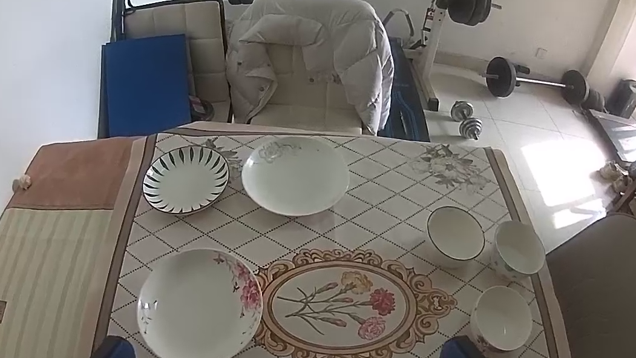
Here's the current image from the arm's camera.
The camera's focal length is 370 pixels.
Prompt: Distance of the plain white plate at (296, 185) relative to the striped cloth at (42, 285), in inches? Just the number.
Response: 21.0

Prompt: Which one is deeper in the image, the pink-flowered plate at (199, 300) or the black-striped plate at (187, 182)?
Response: black-striped plate

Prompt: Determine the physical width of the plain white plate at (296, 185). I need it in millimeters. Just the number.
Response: 213

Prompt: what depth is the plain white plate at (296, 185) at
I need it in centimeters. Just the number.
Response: 71.2

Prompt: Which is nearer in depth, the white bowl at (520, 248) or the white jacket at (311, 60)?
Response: white bowl

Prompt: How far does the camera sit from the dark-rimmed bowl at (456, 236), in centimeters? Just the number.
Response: 62.7

